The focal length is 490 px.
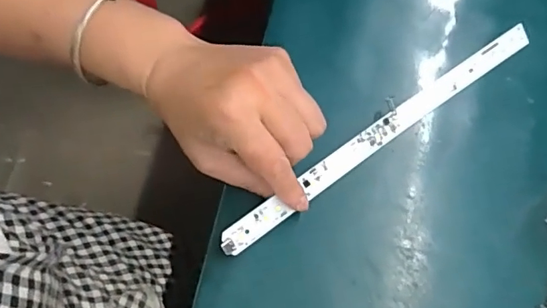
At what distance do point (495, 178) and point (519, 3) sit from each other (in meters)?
0.161

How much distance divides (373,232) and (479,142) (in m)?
0.111

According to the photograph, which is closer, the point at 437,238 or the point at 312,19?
the point at 437,238

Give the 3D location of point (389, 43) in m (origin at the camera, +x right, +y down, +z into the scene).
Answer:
(0.092, -0.087, 0.391)

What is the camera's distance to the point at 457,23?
399 mm

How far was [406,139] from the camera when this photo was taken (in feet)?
1.169

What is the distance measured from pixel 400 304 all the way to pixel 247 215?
11.6 cm

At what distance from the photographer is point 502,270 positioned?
328 millimetres

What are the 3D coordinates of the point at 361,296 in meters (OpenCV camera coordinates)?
(0.058, 0.093, 0.312)

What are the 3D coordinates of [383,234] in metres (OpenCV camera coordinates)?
(0.075, 0.055, 0.330)

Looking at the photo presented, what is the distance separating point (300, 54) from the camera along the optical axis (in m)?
0.381

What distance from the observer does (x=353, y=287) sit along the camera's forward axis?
12.37 inches

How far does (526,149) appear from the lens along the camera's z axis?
1.200 ft

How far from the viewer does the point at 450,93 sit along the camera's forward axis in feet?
1.218

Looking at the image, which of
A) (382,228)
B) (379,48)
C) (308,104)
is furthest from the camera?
(379,48)

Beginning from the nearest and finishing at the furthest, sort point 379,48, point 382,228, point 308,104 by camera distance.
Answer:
point 308,104, point 382,228, point 379,48

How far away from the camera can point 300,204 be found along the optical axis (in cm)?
31.4

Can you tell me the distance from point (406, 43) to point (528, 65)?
98 mm

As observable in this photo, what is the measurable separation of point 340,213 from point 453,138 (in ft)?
0.351

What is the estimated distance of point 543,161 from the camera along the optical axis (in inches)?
14.26

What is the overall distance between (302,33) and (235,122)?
14.4 centimetres

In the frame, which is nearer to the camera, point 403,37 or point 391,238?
point 391,238

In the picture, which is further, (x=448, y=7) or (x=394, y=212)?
(x=448, y=7)
